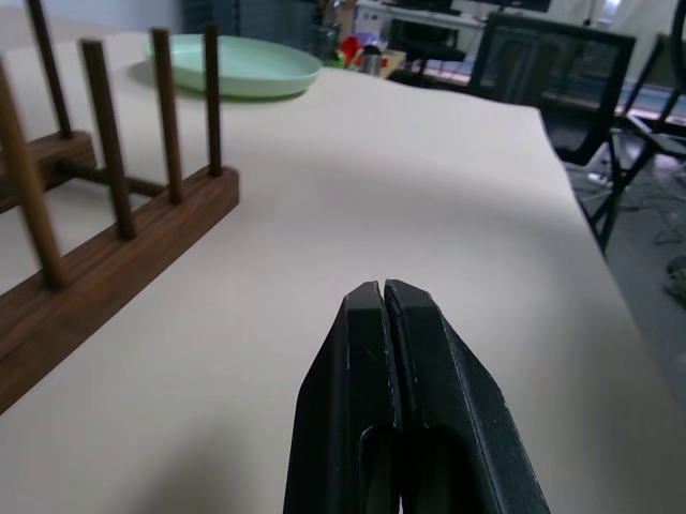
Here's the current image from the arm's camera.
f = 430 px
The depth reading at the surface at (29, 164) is 0.125 meters.
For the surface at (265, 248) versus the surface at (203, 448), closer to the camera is the surface at (203, 448).
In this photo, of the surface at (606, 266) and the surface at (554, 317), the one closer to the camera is the surface at (554, 317).
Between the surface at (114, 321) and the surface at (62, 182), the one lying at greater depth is the surface at (62, 182).
